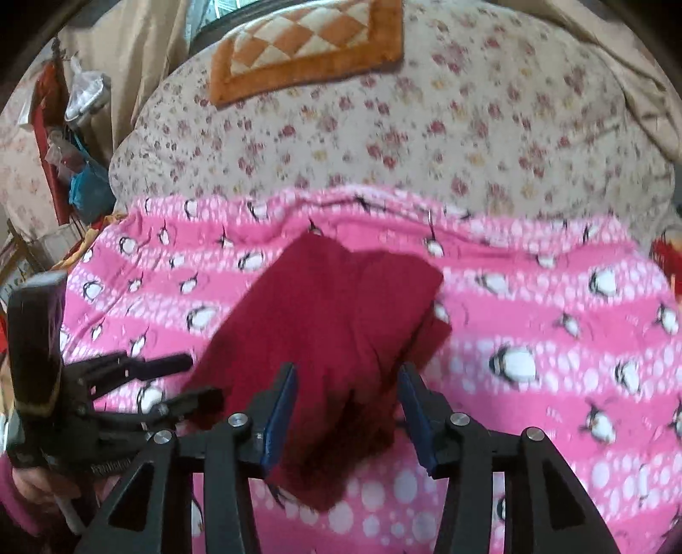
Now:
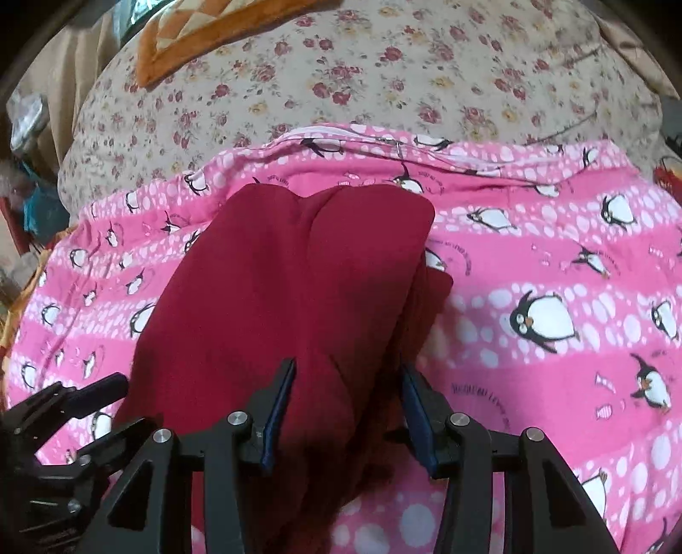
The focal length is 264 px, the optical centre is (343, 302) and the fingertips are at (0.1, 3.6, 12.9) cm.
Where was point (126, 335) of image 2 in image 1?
[183, 327]
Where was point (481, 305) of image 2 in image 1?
[469, 348]
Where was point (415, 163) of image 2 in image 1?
[441, 230]
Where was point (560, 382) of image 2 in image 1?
[518, 410]
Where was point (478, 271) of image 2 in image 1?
[473, 324]
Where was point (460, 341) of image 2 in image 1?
[449, 372]
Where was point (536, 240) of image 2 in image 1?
[525, 305]
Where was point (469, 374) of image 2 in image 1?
[452, 395]
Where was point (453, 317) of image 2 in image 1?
[447, 354]
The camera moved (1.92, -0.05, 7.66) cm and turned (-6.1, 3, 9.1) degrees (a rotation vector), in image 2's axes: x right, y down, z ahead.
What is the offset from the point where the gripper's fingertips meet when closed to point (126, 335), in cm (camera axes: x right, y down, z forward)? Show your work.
Match in image 1: (183, 327)
Lens distortion: too large to triangulate
Depth ≈ 21.9 cm
Right of the camera ≈ -24.1 cm
Down from the camera ≈ 3.7 cm
Offset = (right, down, depth) − fingertips = (-24.1, 3.7, 21.9) − (0.1, 3.6, 12.9) = (-24.2, 0.1, 9.0) cm
Between the fingers? no
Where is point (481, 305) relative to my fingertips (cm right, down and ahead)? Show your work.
Match in image 1: (469, 348)
Lens distortion: too large to triangulate
Depth ≈ 16.6 cm
Right of the camera ≈ 9.6 cm
Down from the camera ≈ 0.2 cm
Offset = (right, down, depth) − fingertips = (9.6, 0.2, 16.6) − (0.1, 3.6, 12.9) = (9.5, -3.4, 3.7) cm
Between the fingers? no
